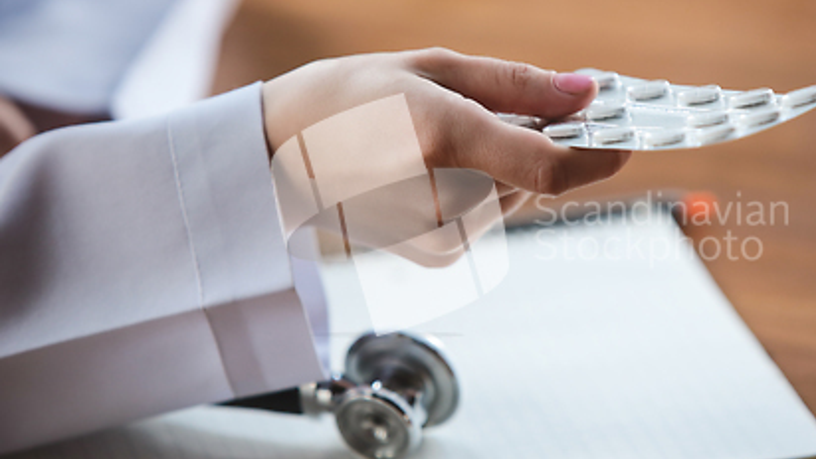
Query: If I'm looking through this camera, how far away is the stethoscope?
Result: approximately 45 cm
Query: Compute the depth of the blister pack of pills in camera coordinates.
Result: approximately 41 cm
